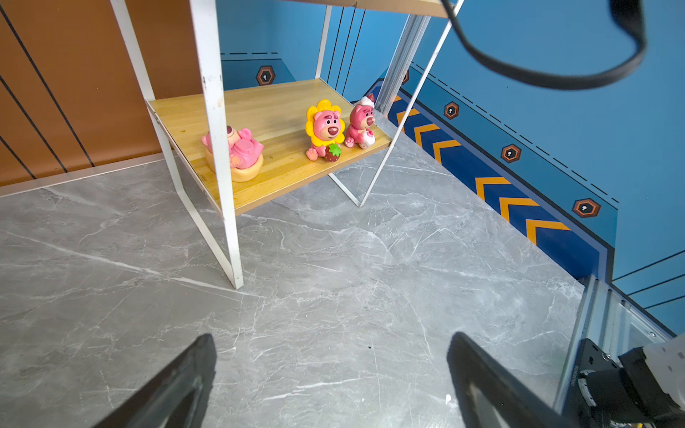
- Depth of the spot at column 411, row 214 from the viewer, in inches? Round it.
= 22
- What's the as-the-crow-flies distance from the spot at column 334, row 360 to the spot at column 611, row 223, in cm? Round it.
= 68
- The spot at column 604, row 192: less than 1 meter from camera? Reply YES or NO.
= YES
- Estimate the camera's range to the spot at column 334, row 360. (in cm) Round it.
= 33
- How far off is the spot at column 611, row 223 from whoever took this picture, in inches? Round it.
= 21
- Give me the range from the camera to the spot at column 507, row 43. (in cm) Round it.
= 57
